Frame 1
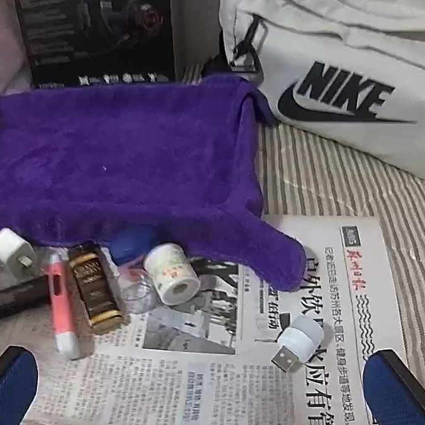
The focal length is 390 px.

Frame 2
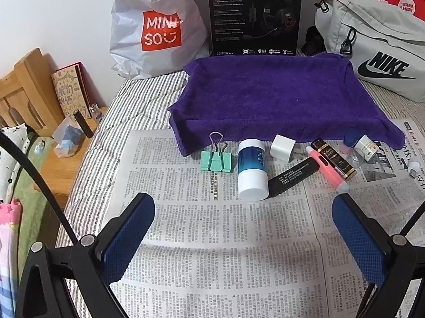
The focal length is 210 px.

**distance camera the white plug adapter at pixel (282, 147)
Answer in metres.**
0.279 m

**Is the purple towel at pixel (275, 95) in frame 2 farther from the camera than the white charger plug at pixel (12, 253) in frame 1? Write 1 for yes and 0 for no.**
1

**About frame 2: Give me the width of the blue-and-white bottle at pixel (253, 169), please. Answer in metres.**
0.035 m

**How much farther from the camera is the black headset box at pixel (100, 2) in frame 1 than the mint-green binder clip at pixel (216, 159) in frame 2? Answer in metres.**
0.114 m

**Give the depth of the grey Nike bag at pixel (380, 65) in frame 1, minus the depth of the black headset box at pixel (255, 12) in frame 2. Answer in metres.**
-0.122 m

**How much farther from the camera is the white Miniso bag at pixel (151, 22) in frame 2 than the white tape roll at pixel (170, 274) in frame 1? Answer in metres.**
0.110 m

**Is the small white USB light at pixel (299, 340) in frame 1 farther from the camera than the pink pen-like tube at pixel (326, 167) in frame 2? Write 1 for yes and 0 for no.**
0

